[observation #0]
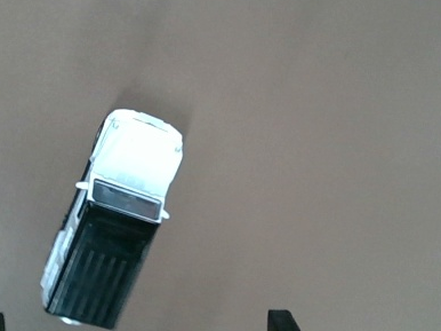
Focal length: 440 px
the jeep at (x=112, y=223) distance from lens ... 245 millimetres
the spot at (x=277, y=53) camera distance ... 292 millimetres
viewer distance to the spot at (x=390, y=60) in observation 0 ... 316 millimetres
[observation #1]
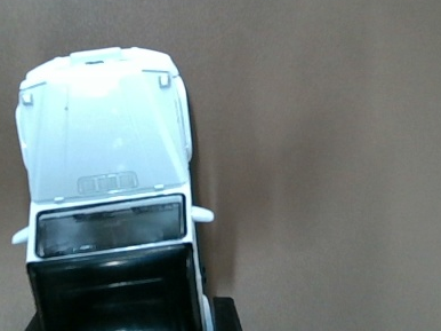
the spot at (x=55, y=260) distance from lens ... 117 millimetres
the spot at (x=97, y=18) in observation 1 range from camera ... 142 millimetres
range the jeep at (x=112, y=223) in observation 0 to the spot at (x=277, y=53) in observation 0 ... 150 millimetres
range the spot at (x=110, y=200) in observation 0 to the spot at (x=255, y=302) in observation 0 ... 150 millimetres
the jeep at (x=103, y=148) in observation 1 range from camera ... 127 millimetres
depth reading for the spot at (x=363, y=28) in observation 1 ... 157 millimetres
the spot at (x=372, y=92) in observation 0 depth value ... 319 millimetres
